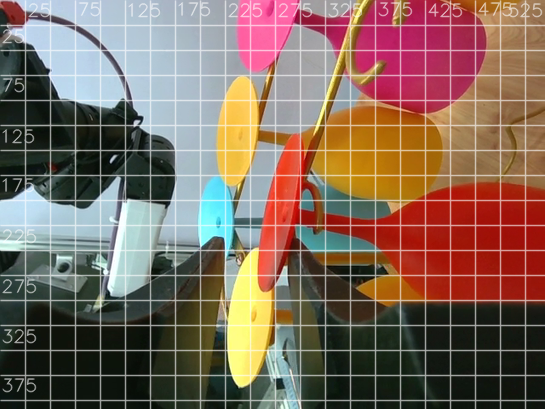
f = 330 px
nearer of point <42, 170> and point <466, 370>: Point <466, 370>.
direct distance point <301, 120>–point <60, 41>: 494 millimeters.
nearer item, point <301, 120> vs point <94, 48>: Point <94, 48>.
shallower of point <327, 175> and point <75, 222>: Point <327, 175>.
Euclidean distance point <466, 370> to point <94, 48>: 717 millimeters.
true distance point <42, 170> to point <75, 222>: 552 millimeters.
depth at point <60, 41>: 574 millimeters.
